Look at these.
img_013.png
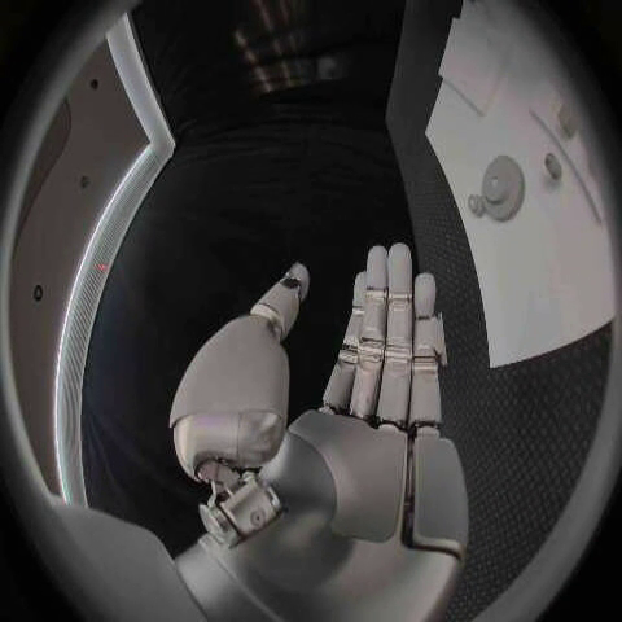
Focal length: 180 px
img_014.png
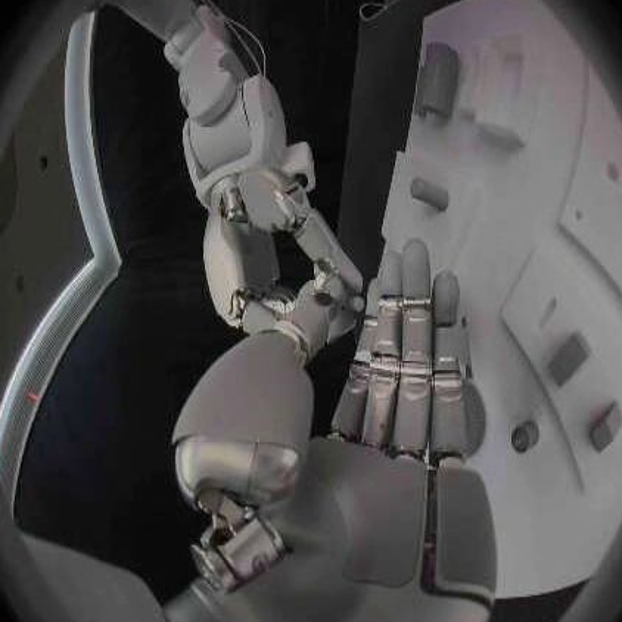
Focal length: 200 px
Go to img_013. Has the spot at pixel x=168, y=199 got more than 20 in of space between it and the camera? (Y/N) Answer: Y.
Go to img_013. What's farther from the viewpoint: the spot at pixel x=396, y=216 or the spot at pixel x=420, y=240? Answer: It would be the spot at pixel x=396, y=216.
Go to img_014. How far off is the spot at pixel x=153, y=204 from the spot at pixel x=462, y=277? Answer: Around 67.5 in.
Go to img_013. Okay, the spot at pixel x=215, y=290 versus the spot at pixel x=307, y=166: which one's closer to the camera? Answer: The spot at pixel x=215, y=290, I think.
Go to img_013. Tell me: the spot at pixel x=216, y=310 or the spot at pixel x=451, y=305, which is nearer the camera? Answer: The spot at pixel x=451, y=305 is in front.
